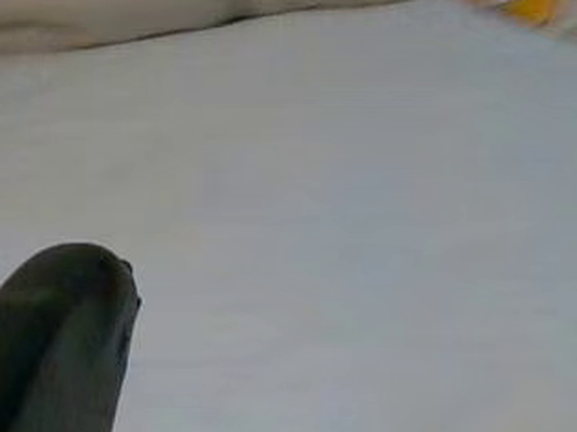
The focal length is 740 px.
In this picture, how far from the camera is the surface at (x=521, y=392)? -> 37cm.
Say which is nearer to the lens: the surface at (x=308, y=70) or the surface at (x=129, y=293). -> The surface at (x=129, y=293).
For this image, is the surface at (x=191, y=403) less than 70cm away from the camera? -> Yep.
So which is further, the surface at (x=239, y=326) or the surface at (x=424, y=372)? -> The surface at (x=239, y=326).
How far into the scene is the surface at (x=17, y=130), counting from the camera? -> 92cm.
